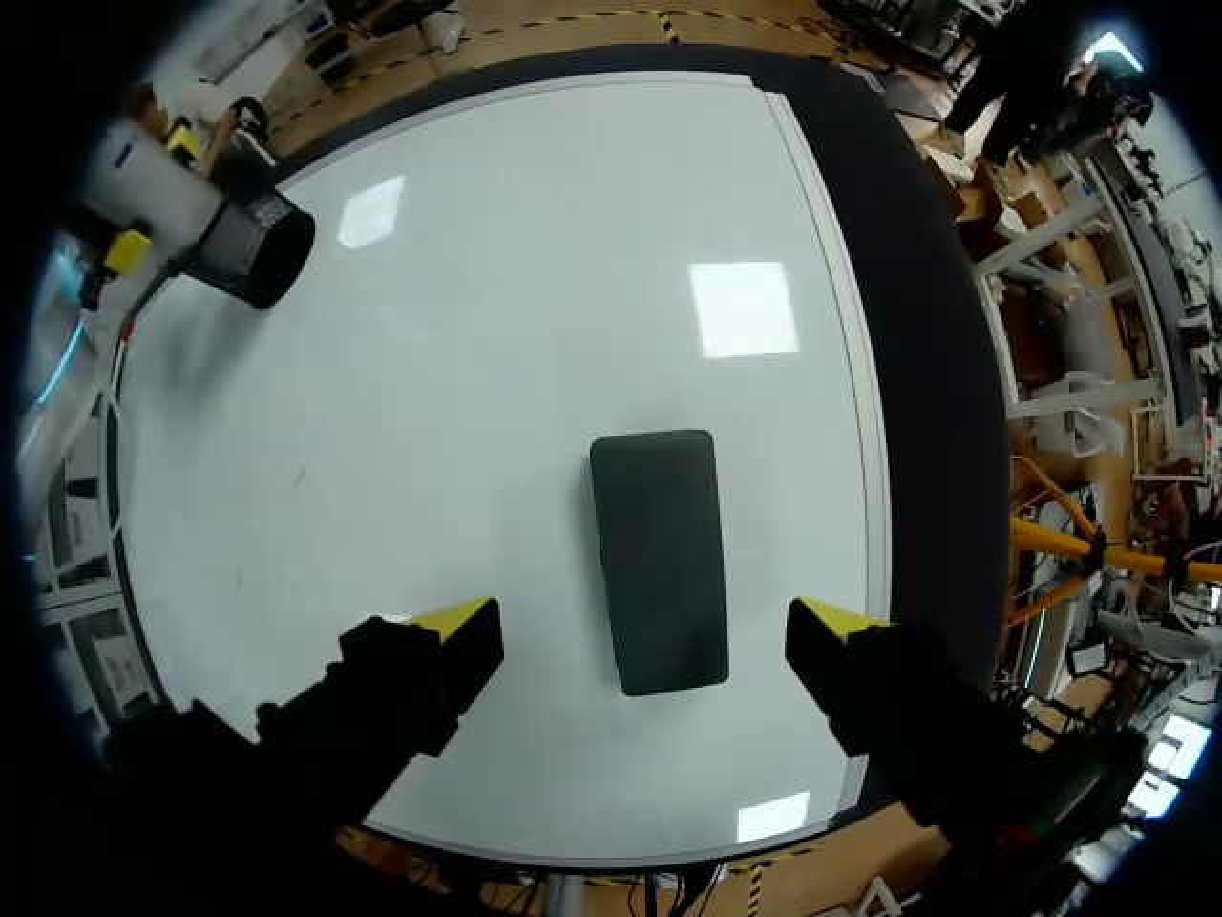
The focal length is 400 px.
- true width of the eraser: 46 mm
